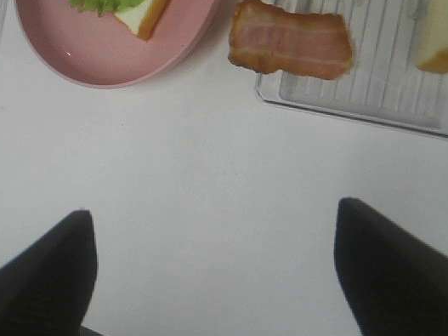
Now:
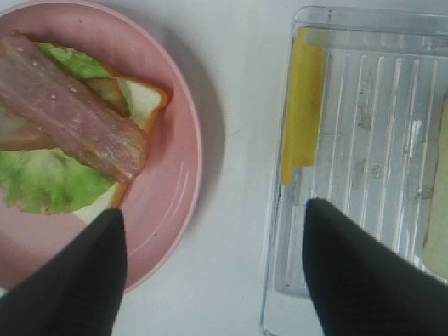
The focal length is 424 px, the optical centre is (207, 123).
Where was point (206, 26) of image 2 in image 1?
out of view
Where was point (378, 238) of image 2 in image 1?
[375, 50]
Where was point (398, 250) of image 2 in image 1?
[393, 60]
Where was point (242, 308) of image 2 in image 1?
[248, 113]
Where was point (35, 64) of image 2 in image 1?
out of view
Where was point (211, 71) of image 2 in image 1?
out of view
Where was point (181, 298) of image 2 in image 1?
[198, 104]
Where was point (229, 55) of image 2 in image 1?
out of view
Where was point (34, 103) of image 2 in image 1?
out of view
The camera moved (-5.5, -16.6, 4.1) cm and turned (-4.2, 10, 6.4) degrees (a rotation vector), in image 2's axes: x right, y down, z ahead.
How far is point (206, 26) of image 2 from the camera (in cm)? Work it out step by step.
Same point in image 1: out of view, so can't triangulate
Depth ~ 30.1 cm
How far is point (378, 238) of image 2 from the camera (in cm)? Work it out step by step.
Same point in image 1: (375, 50)
Lens distortion: small
Corrected for the turn = (375, 50) rotated by (4.2, -10, -6.4) degrees = (286, 8)
Parallax in y = 8 - 238 = -230 px
Pixels from centre = 8 - 123 = -115 px
Depth = (focal length * move down - pixels from centre * move ahead) / parallax = (424 * (-16.6) - (-115) * 4.1) / (-230) = (-7038.4 - (-471.5)) / (-230) = -6566.9 / (-230) = 28.6 cm
